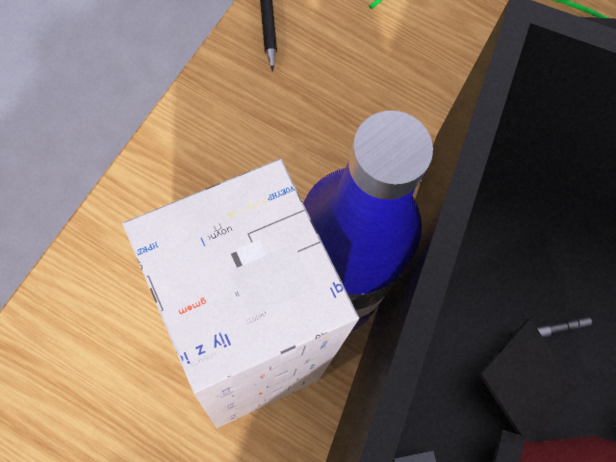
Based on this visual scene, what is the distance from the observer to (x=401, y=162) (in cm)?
29.6

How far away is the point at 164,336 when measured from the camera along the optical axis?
501 mm

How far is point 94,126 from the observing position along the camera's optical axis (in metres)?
1.474

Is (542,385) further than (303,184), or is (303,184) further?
(303,184)

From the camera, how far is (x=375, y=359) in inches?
15.99

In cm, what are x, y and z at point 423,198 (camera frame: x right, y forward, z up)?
(6.9, 47.0, 1.9)

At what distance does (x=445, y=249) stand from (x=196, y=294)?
114 millimetres

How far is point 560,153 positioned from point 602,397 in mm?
157

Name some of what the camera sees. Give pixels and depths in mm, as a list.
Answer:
- bottle [373, 207]: 320 mm

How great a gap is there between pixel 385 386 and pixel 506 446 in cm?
16.0

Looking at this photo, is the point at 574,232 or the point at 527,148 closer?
the point at 527,148

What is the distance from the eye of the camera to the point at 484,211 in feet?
1.766

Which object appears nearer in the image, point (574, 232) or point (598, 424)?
point (598, 424)

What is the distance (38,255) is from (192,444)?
39.37 inches

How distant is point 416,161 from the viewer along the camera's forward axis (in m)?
0.297

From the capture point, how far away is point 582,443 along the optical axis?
17.71 inches

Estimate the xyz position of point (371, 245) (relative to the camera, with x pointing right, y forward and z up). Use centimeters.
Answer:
(2.8, 35.3, -0.7)

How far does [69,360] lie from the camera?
1.616 feet
